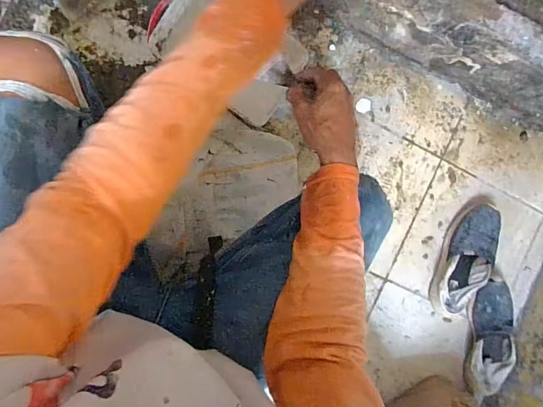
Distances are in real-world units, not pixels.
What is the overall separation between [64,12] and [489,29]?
0.782 meters

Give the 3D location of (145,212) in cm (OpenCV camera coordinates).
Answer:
(-11.4, 0.8, 34.5)

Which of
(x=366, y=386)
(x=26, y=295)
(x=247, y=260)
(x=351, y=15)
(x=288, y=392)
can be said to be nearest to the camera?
(x=26, y=295)

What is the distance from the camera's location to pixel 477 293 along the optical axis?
83.7 centimetres

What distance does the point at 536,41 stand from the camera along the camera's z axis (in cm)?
63.0

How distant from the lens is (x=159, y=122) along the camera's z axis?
31.5 centimetres

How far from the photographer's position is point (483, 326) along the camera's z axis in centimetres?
84.8

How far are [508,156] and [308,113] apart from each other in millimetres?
628

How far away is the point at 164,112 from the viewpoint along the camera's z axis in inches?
12.37

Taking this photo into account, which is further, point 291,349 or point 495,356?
point 495,356

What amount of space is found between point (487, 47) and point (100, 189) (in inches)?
27.41

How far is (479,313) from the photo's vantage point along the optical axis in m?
0.845

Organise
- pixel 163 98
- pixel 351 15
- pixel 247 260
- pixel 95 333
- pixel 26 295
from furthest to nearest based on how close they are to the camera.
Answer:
pixel 351 15 > pixel 247 260 > pixel 95 333 > pixel 163 98 > pixel 26 295

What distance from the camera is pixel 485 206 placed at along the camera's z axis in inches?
32.17

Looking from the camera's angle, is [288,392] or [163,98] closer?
[163,98]

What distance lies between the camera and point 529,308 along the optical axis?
0.866 meters

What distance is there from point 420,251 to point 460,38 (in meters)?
0.451

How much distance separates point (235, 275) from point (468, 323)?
0.633 meters

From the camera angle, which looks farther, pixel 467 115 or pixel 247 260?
pixel 467 115

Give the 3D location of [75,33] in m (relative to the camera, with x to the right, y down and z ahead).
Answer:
(-0.379, -0.331, 0.723)

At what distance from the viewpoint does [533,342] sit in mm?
826

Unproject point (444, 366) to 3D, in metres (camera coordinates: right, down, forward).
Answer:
(0.402, 0.377, 0.880)

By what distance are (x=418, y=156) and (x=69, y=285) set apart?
0.759 meters
